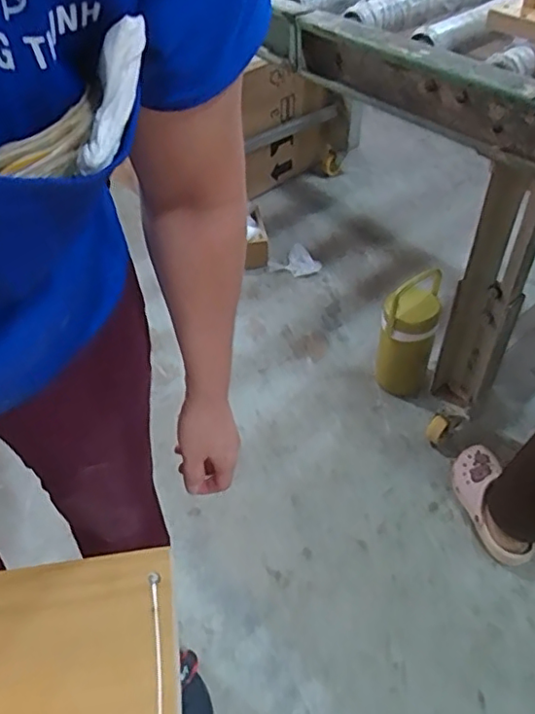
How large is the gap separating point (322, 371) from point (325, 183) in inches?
31.65

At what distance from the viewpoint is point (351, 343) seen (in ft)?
4.854

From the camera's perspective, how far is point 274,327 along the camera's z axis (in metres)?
1.534

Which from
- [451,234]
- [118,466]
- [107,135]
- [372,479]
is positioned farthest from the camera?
[451,234]

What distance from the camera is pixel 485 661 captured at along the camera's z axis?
3.238 ft

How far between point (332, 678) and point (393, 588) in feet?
0.653

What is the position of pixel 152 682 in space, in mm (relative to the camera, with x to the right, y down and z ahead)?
(-77, 216, 385)

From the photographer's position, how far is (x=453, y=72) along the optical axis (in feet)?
2.744

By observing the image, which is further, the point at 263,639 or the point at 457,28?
the point at 263,639

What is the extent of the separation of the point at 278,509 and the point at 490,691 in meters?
0.484

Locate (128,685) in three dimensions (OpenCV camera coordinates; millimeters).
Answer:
(-91, 216, 381)

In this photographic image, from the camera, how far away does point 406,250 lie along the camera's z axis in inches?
65.35

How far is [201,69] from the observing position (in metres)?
0.264

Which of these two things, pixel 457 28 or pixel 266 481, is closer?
pixel 457 28

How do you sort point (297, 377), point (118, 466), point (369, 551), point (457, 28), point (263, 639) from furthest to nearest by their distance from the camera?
point (297, 377) → point (369, 551) → point (263, 639) → point (457, 28) → point (118, 466)

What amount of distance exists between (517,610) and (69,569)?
0.887 metres

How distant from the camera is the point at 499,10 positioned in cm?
87.5

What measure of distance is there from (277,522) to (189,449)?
667mm

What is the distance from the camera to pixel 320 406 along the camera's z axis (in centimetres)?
135.9

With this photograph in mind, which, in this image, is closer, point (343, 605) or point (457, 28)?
point (457, 28)

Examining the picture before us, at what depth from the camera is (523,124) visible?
830mm

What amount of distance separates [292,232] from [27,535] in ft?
3.533

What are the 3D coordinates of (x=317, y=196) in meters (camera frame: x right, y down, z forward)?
(0.162, -0.521, 1.920)
